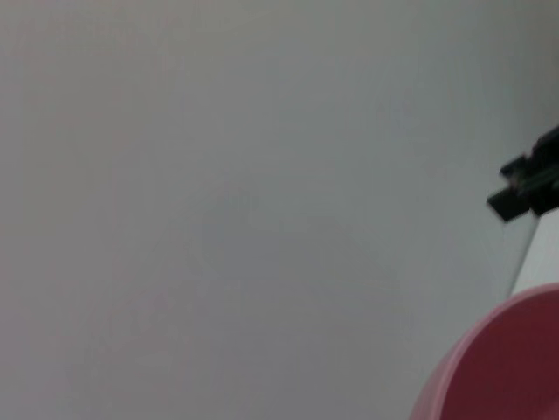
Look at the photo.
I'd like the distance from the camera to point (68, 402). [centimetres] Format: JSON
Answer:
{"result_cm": 31.2}
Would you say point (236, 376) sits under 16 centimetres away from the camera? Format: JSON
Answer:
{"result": false}
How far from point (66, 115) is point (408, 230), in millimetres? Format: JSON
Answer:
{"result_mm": 329}
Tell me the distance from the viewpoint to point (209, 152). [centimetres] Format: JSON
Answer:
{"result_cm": 39.7}
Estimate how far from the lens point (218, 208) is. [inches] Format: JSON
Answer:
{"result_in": 15.5}
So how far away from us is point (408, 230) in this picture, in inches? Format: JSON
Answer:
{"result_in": 20.6}
